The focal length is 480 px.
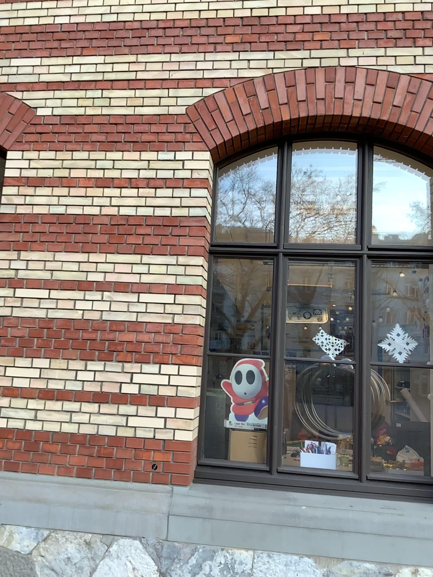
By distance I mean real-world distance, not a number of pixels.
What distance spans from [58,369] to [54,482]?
742mm

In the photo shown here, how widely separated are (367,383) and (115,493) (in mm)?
1854

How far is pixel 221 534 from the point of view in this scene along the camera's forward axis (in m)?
2.96

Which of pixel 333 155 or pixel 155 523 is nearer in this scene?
pixel 155 523

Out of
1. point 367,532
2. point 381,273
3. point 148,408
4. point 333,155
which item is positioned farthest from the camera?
point 333,155

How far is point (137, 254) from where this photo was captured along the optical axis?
3422mm

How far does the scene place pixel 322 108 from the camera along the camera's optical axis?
3443 mm

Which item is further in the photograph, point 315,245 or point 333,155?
point 333,155

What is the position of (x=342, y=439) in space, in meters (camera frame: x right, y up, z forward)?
(0.89, -1.10, 3.34)

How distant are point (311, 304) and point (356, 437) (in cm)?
97

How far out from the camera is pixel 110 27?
147 inches

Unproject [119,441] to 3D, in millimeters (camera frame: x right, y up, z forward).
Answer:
(-648, -1076, 3229)

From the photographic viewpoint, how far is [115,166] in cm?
356

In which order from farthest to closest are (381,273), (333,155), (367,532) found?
(333,155)
(381,273)
(367,532)

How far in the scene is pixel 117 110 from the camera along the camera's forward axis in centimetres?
364

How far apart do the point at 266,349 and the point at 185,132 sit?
5.58 feet

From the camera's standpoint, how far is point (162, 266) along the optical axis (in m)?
3.39

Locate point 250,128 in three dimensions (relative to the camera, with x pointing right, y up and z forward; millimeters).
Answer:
(253, 1123, 3492)

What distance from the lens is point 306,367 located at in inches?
136

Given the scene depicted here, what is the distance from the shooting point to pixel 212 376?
359 cm

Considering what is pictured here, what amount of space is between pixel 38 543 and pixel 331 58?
3.90m

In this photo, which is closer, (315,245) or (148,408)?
(148,408)

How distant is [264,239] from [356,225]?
2.25 feet
